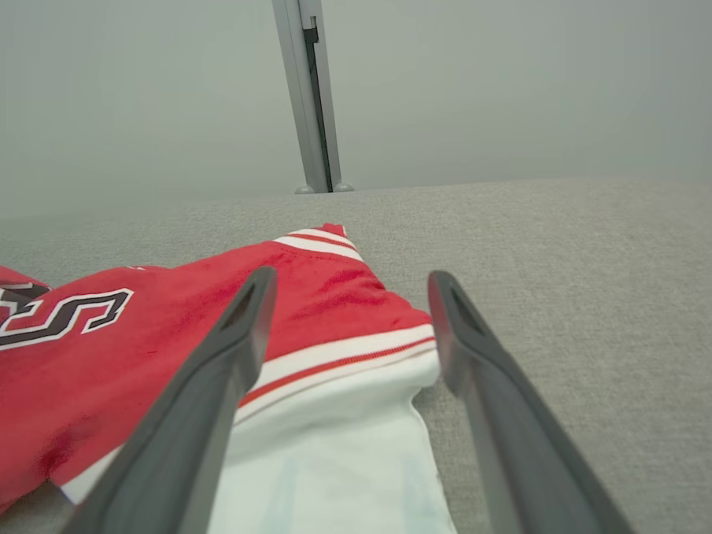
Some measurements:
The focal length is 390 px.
Question: Which is at less depth: the spot at (598, 169) or the spot at (185, 318)?
Answer: spot at (185, 318)

Question: Report the depth value at the spot at (400, 286). (in cm) Just the number.
Answer: 24.1

Question: Distance between the spot at (48, 269) and the spot at (400, 286) please
(in cm) Just the number.
Answer: 28.1

Question: What depth does the camera see the spot at (4, 508) at (cm)? Just the number.
Answer: 14.4

Question: distance camera the spot at (320, 506)
(in cm) Just the number.
Answer: 14.2

Question: What's the depth to the spot at (48, 269) (cm)? Just the number.
Answer: 30.2

Question: Find the distance between the spot at (185, 318) and the spot at (200, 408). (in cm) Just the number.
Answer: 12.9

